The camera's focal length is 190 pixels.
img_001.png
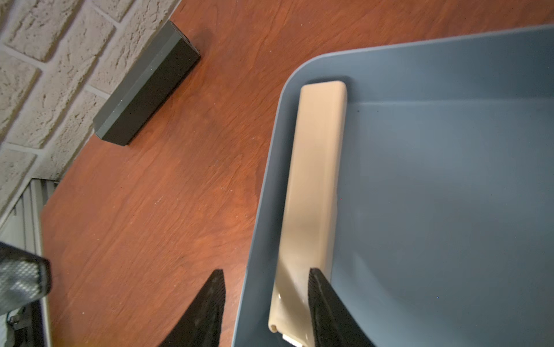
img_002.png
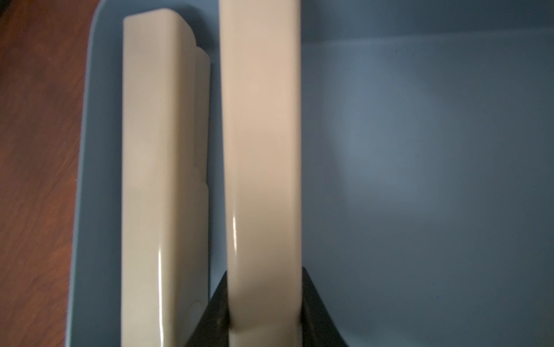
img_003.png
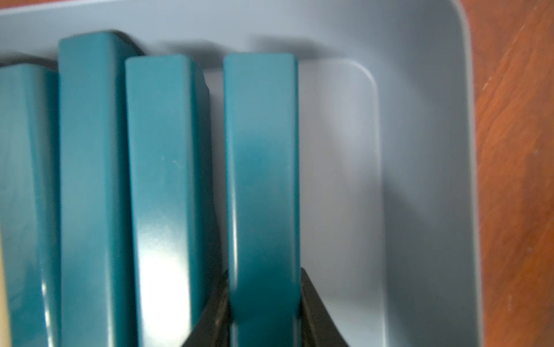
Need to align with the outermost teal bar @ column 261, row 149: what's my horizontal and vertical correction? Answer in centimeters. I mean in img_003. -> left by 0.4; up by 6.3
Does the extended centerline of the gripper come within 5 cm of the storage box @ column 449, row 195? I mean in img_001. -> no
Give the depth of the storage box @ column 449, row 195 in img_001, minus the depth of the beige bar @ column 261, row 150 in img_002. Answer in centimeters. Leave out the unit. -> 4.5
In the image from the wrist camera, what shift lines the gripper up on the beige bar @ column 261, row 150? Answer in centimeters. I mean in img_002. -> left by 0.4; up by 6.5
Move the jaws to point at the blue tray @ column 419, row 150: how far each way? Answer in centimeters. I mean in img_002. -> right by 7.0; up by 5.5
